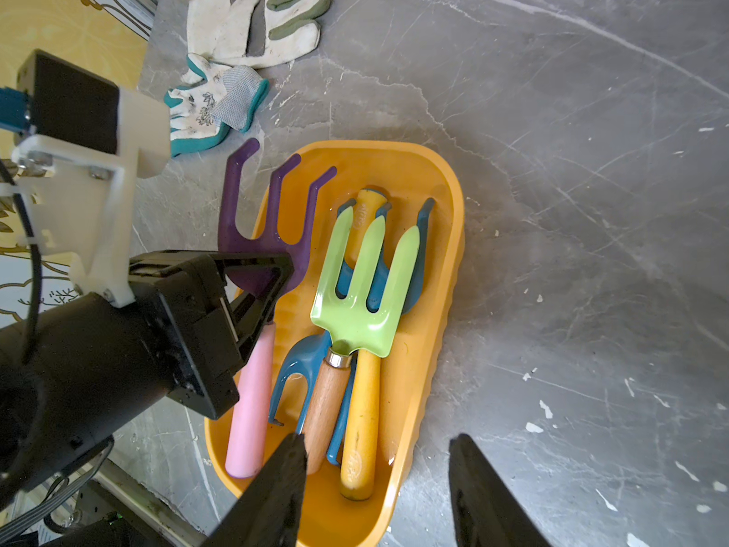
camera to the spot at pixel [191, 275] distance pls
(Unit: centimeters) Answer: 13.2 cm
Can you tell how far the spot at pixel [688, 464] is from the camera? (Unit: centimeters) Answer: 16.1 cm
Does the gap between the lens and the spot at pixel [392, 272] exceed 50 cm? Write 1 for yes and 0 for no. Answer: 0
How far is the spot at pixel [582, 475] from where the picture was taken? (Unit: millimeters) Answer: 181 mm
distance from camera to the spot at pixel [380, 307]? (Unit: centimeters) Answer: 21.9 cm
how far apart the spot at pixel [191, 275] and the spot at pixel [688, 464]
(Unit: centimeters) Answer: 26.8 cm
